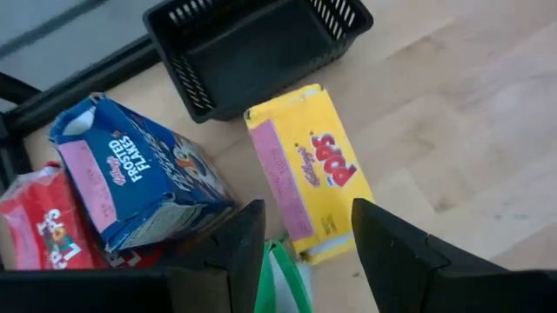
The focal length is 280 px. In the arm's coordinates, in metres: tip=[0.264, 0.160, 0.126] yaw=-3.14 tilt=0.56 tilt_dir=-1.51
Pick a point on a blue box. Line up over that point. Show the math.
Blue box: pixel (130, 179)
Going straight down, the gripper lands at: (305, 209)
Gap right in the picture ≈ -0.082 m
Gap up in the picture ≈ 0.015 m
Picture right, in the arm's axes = (cos(yaw), sin(yaw)) = (cos(-3.14), sin(-3.14)) = (-1.000, -0.002)
Picture up, in the arm's axes = (-sin(yaw), cos(yaw)) = (0.002, -1.000)
Move = gap right × picture right + gap up × picture up = -0.082 × (-1.000, -0.002) + 0.015 × (0.002, -1.000) = (0.082, -0.015) m
New position = tip + move = (0.264, 0.160) + (0.082, -0.015) = (0.346, 0.145) m
Length of the move = √(0.082² + (-0.015)²) = 0.083 m
Lined up before moving (within 0.02 m)? 0.083 ≥ 0.02, so no
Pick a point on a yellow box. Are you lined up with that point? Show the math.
Yellow box: pixel (312, 169)
Going straight down, the gripper lands at: (305, 209)
Gap right in the picture ≈ 0.003 m
Gap up in the picture ≈ 0.017 m
Picture right, in the arm's axes = (cos(yaw), sin(yaw)) = (cos(-3.14), sin(-3.14)) = (-1.000, -0.002)
Picture up, in the arm's axes = (-sin(yaw), cos(yaw)) = (0.002, -1.000)
Move = gap right × picture right + gap up × picture up = 0.003 × (-1.000, -0.002) + 0.017 × (0.002, -1.000) = (-0.003, -0.017) m
New position = tip + move = (0.264, 0.160) + (-0.003, -0.017) = (0.261, 0.143) m
Length of the move = √((-0.003)² + (-0.017)²) = 0.017 m
Lined up (within 0.02 m)? 0.017 < 0.02, so yes
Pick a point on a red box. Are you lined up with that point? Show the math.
Red box: pixel (35, 228)
Going straight down, the gripper lands at: (305, 209)
Gap right in the picture ≈ -0.130 m
Gap up in the picture ≈ -0.008 m
Picture right, in the arm's axes = (cos(yaw), sin(yaw)) = (cos(-3.14), sin(-3.14)) = (-1.000, -0.002)
Picture up, in the arm's axes = (-sin(yaw), cos(yaw)) = (0.002, -1.000)
Move = gap right × picture right + gap up × picture up = -0.130 × (-1.000, -0.002) + (-0.008) × (0.002, -1.000) = (0.130, 0.008) m
New position = tip + move = (0.264, 0.160) + (0.130, 0.008) = (0.394, 0.168) m
Length of the move = √(0.130² + 0.008²) = 0.130 m
Lined up (within 0.02 m)? 0.130 ≥ 0.02, so no
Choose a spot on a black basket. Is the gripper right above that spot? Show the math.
Black basket: pixel (261, 43)
Going straight down, the gripper lands at: (305, 209)
Gap right in the picture ≈ -0.034 m
Gap up in the picture ≈ 0.161 m
Picture right, in the arm's axes = (cos(yaw), sin(yaw)) = (cos(-3.14), sin(-3.14)) = (-1.000, -0.002)
Picture up, in the arm's axes = (-sin(yaw), cos(yaw)) = (0.002, -1.000)
Move = gap right × picture right + gap up × picture up = -0.034 × (-1.000, -0.002) + 0.161 × (0.002, -1.000) = (0.034, -0.161) m
New position = tip + move = (0.264, 0.160) + (0.034, -0.161) = (0.298, -0.001) m
Length of the move = √(0.034² + (-0.161)²) = 0.165 m
Lined up (within 0.02 m)? 0.165 ≥ 0.02, so no
